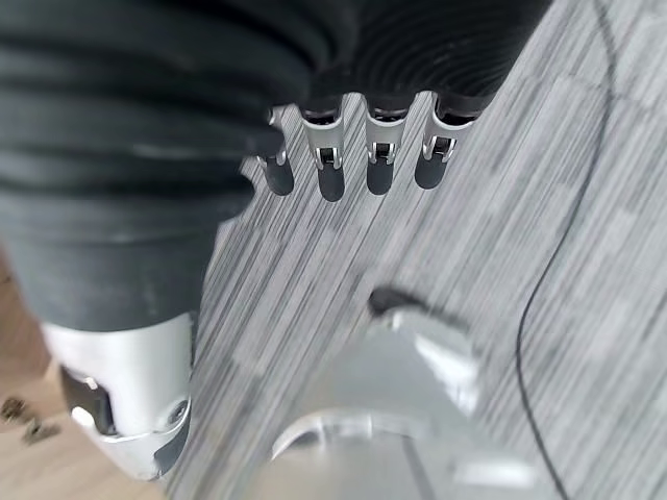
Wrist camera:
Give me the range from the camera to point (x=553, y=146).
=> Relative to the camera, point (x=553, y=146) sits at a depth of 57.6 centimeters.
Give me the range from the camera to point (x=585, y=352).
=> Relative to the camera, point (x=585, y=352) sits at a depth of 56.5 centimeters.
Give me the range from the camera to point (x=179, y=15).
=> Relative to the camera, point (x=179, y=15) sits at a depth of 4.4 centimeters.
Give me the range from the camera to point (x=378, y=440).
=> Relative to the camera, point (x=378, y=440) sits at a depth of 17.4 centimeters.
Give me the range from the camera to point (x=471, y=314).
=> Relative to the camera, point (x=471, y=314) sits at a depth of 59.6 centimeters.
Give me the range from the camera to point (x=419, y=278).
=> Relative to the camera, point (x=419, y=278) sits at a depth of 61.3 centimeters.
